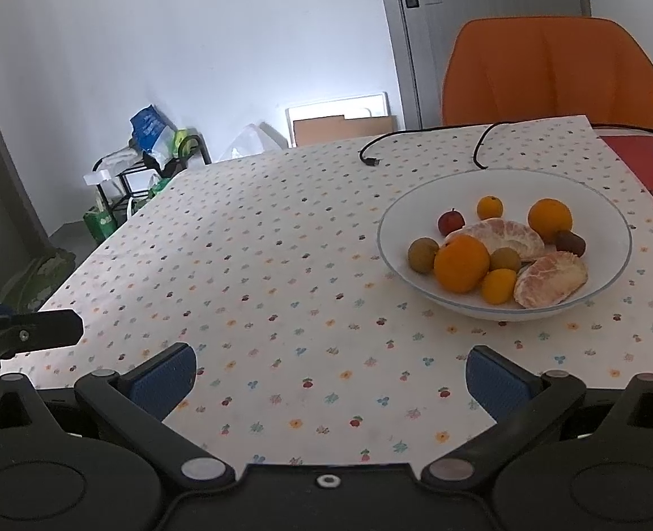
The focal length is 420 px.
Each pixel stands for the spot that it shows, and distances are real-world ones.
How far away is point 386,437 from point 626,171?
0.415m

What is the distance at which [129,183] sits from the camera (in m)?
2.152

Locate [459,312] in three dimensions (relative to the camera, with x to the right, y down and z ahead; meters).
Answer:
(0.088, 0.032, 0.272)

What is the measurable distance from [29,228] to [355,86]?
7.454ft

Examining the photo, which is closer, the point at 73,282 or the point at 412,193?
the point at 412,193

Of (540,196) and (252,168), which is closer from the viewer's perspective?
(540,196)

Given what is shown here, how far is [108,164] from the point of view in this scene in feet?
6.407

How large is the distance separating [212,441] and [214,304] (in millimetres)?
152

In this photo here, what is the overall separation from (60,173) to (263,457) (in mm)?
2816

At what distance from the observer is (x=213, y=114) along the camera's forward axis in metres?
1.950

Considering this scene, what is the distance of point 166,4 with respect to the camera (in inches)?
65.02

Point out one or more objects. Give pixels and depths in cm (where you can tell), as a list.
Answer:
- black cable (417, 130)
- orange chair (543, 70): 69.7 cm
- white bowl (606, 223): 29.4 cm
- small red fruit (451, 222): 36.3 cm

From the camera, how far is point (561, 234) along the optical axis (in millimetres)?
304

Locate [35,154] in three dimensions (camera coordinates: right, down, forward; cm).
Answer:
(-196.3, -72.4, 229.7)

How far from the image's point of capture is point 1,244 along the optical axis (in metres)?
2.159

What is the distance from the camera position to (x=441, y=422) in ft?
0.762

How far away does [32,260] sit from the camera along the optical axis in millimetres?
2417

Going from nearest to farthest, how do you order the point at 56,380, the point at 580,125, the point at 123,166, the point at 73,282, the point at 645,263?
1. the point at 645,263
2. the point at 56,380
3. the point at 73,282
4. the point at 580,125
5. the point at 123,166
